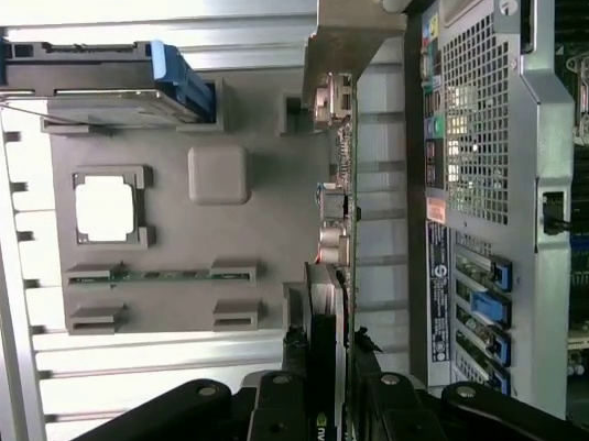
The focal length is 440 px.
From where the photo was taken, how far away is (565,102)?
18.7cm

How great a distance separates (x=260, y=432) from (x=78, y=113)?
0.23 meters

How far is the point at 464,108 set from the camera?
266 millimetres

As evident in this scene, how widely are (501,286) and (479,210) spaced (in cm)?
5.1

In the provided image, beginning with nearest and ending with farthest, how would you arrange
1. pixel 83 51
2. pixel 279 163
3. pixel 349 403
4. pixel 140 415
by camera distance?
pixel 140 415, pixel 349 403, pixel 83 51, pixel 279 163

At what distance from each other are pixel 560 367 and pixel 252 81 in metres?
0.28

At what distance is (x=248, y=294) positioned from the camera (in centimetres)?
36.3

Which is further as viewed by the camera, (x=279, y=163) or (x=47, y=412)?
(x=47, y=412)

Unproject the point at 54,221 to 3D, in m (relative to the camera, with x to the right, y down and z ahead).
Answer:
(-0.196, 0.001, 0.358)

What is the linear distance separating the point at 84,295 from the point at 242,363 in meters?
0.14

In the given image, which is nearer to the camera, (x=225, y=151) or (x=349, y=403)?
(x=349, y=403)

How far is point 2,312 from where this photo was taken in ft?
1.21

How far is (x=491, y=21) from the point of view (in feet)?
0.73

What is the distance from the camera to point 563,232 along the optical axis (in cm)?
19.6

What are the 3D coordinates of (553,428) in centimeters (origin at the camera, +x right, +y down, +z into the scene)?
(5.1, 4.1, 8.4)

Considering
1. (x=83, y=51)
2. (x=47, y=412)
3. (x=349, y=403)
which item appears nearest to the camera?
(x=349, y=403)

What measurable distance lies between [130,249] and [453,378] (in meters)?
0.28

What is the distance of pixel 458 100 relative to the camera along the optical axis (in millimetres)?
273

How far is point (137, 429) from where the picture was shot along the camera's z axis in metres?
0.09

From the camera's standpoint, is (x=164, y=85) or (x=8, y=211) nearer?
(x=164, y=85)

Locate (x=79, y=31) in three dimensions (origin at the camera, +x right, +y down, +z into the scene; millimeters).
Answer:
(-168, -149, 340)

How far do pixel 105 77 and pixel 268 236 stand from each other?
0.19 metres

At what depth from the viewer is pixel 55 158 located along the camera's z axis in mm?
345
